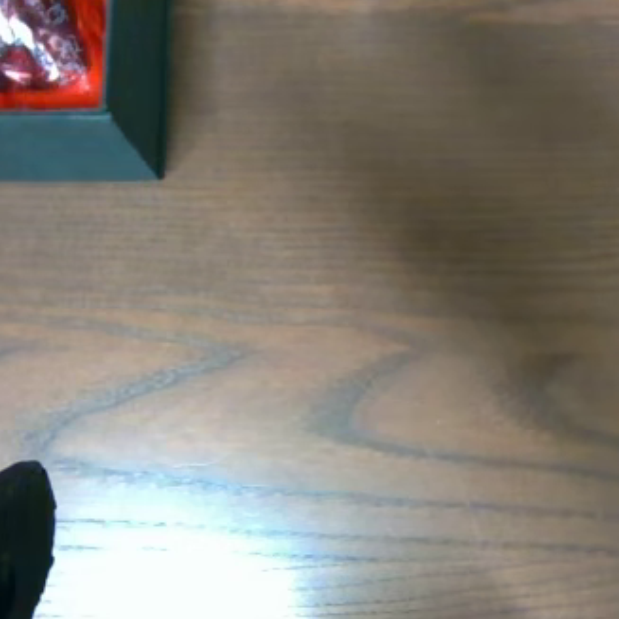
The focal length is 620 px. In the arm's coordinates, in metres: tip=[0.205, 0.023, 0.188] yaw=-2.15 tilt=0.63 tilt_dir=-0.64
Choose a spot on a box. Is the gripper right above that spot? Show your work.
Box: at (103, 144)
Going straight down, the gripper lands at: (327, 442)
Offset right in the picture ≈ -0.096 m
Offset up in the picture ≈ 0.125 m
Picture right, in the arm's axes = (cos(yaw), sin(yaw)) = (cos(-2.15), sin(-2.15)) = (-0.547, -0.837)
Picture up, in the arm's axes = (-sin(yaw), cos(yaw)) = (0.837, -0.547)
Move = offset right × picture right + offset up × picture up = -0.096 × (-0.547, -0.837) + 0.125 × (0.837, -0.547) = (0.157, 0.012) m
Target = tip + move = (0.205, 0.023) + (0.157, 0.012) = (0.362, 0.035) m
Distance to move = √(0.157² + 0.012²) = 0.157 m
Lined up (within 0.02 m)? 0.157 ≥ 0.02, so no
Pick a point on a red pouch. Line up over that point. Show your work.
Red pouch: at (27, 40)
Going straight down, the gripper lands at: (327, 442)
Offset right in the picture ≈ -0.137 m
Offset up in the picture ≈ 0.177 m
Picture right, in the arm's axes = (cos(yaw), sin(yaw)) = (cos(-2.15), sin(-2.15)) = (-0.547, -0.837)
Picture up, in the arm's axes = (-sin(yaw), cos(yaw)) = (0.837, -0.547)
Move = offset right × picture right + offset up × picture up = -0.137 × (-0.547, -0.837) + 0.177 × (0.837, -0.547) = (0.223, 0.018) m
Target = tip + move = (0.205, 0.023) + (0.223, 0.018) = (0.428, 0.041) m
Distance to move = √(0.223² + 0.018²) = 0.224 m
Already lined up (within 0.02 m)? 0.224 ≥ 0.02, so no
